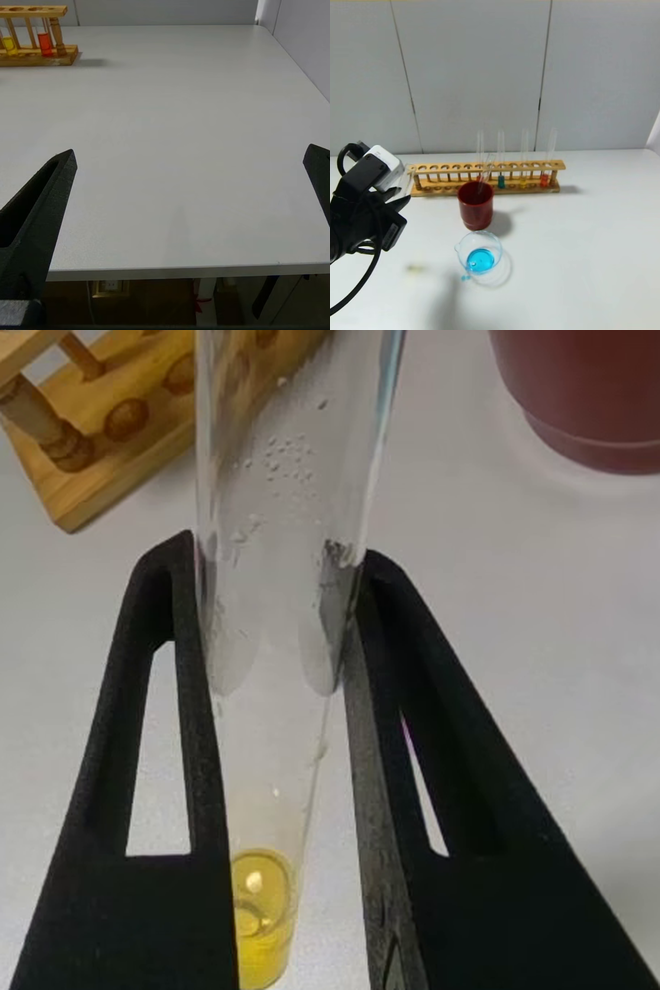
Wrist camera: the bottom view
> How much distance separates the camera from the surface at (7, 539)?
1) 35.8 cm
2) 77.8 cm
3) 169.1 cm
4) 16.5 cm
1
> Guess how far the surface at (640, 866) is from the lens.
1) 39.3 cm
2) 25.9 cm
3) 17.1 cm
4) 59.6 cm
2
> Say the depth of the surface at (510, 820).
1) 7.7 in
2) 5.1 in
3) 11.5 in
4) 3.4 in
4
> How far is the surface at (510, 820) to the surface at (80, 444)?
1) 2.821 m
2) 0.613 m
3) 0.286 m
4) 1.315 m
3
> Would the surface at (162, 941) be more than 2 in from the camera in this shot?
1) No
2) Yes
2
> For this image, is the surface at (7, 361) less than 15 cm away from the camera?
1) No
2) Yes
1
